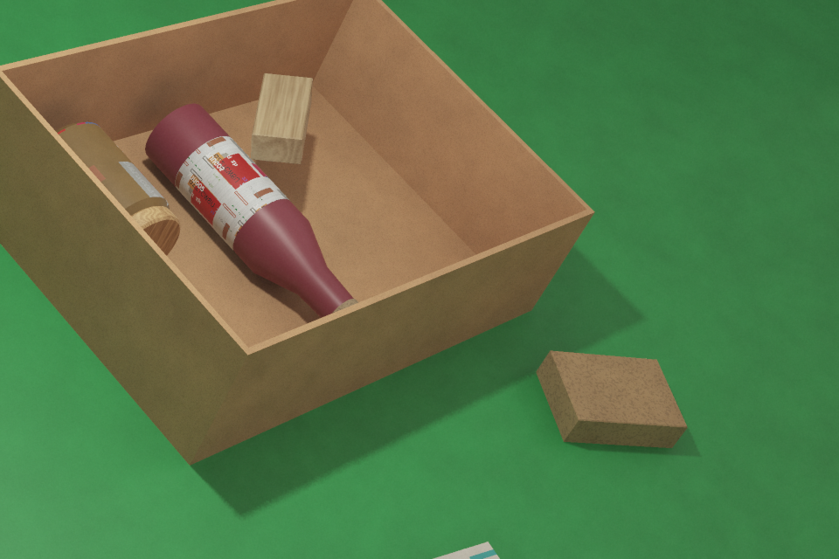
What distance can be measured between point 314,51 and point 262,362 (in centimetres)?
46.2

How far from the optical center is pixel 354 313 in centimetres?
143.5

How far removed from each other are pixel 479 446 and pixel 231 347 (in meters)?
0.28

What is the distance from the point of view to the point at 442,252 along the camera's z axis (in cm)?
171.5

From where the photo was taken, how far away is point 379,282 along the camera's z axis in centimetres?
165.3

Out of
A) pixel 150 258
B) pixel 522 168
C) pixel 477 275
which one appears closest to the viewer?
pixel 150 258

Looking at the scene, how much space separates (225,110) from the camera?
5.677ft

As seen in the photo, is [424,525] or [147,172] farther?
[147,172]

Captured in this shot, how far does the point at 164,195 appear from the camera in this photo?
5.313 ft

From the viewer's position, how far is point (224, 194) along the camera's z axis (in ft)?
5.17

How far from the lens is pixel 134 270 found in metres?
1.41

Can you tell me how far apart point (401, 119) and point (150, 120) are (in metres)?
0.23

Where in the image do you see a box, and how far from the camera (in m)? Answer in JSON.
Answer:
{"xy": [610, 400], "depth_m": 1.627}

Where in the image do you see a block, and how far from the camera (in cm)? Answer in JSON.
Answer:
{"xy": [281, 119], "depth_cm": 161.7}

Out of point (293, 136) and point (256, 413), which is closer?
point (256, 413)

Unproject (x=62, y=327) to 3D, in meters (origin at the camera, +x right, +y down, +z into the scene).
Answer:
(-0.262, 0.036, 1.473)

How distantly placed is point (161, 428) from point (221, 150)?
0.855 ft

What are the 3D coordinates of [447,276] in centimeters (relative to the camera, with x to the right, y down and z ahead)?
(2.1, -0.2, 151.1)

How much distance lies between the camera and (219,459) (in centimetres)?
144.5
